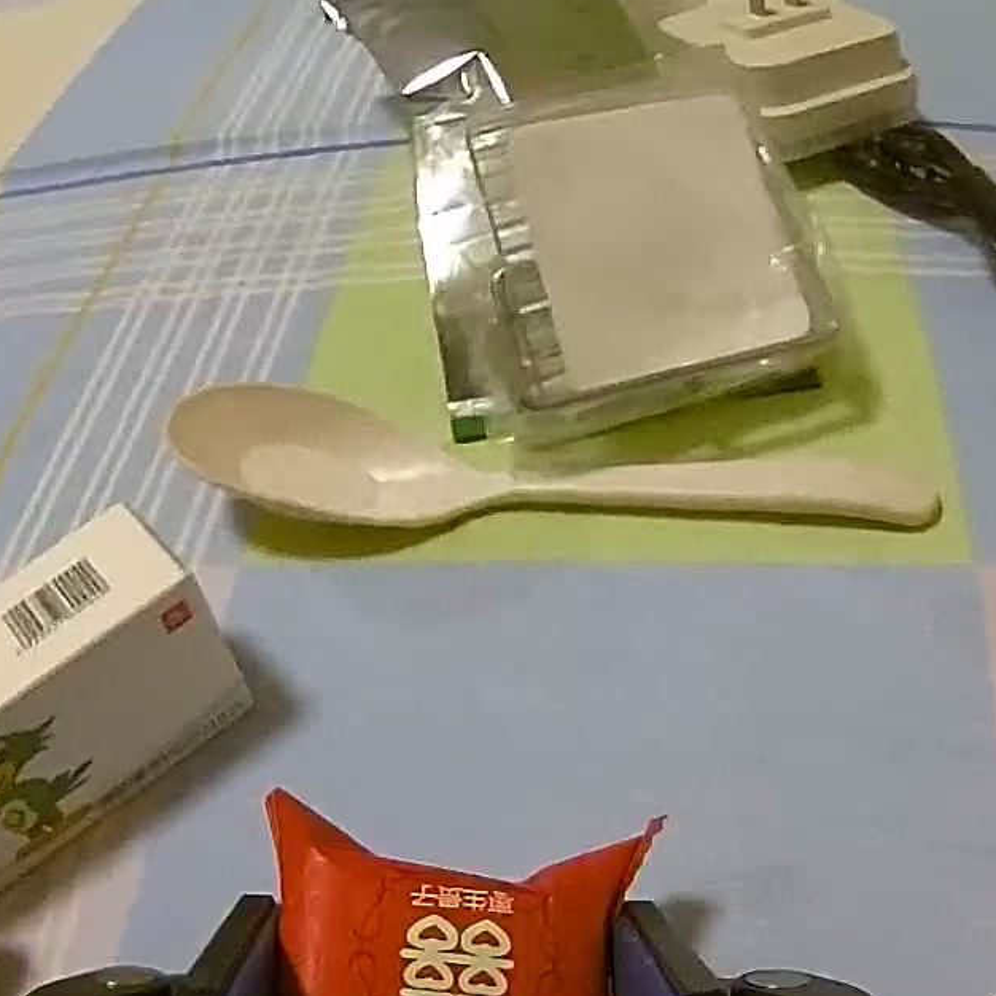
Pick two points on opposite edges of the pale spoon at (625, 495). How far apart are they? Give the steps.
Physical size ~ 15.4 cm
Opposite edges: (166, 438), (914, 531)
Apparent size = sqrt((914 - 166)**2 + (531 - 438)**2) = 754 px
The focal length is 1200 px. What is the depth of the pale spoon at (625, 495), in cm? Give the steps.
Distance from the camera = focal length * physical size / apparent size = 1200 * 15.4 / 754 = 24.5 cm
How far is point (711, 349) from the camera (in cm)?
23.1
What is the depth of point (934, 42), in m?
0.346
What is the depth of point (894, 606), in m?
0.216
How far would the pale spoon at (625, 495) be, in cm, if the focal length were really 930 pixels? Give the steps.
Distance from the camera = focal length * physical size / apparent size = 930 * 15.4 / 754 = 19.0 cm
